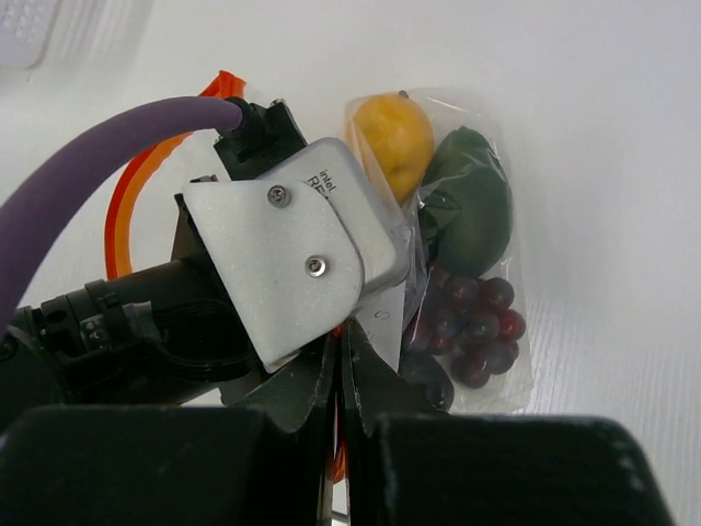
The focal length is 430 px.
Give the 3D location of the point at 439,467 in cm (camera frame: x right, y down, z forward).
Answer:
(0.7, 1.5, 3.1)

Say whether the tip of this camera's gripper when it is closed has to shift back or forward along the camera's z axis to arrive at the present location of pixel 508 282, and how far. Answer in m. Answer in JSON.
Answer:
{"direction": "forward", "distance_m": 0.143}

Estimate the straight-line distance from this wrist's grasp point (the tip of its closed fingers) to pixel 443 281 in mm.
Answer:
135

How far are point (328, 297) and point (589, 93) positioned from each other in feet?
0.958

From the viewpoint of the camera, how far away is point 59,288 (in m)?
0.354

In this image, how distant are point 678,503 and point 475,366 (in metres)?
0.155

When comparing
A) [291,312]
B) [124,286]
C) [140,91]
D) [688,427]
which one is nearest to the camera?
[291,312]

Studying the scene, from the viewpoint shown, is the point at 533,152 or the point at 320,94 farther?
the point at 320,94

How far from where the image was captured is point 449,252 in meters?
0.267

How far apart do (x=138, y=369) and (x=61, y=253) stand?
10.73 inches

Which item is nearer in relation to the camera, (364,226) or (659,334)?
(364,226)

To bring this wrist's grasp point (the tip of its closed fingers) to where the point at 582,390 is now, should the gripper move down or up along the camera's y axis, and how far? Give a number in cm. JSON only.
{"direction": "down", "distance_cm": 6.3}

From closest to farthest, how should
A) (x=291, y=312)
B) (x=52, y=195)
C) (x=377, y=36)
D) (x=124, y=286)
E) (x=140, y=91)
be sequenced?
(x=52, y=195)
(x=291, y=312)
(x=124, y=286)
(x=377, y=36)
(x=140, y=91)

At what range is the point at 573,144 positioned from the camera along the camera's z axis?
0.301 meters

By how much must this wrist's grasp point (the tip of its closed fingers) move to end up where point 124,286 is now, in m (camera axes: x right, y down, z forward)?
(-0.078, -0.013, 0.006)

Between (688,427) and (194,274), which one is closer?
(194,274)

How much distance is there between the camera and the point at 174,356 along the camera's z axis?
5.95 inches

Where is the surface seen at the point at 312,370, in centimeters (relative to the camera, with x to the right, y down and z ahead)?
(-0.8, 2.3, 9.5)

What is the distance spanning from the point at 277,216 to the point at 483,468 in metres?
0.089

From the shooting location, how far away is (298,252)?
0.111 m

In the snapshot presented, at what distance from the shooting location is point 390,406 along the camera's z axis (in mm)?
77

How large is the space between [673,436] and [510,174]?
0.658ft

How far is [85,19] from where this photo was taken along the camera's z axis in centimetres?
37.7

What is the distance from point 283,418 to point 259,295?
4.9 cm

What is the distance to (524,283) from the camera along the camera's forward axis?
296mm

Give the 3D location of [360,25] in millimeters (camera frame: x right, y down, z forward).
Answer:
(8, -189, 335)

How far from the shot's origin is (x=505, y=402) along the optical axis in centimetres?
28.9
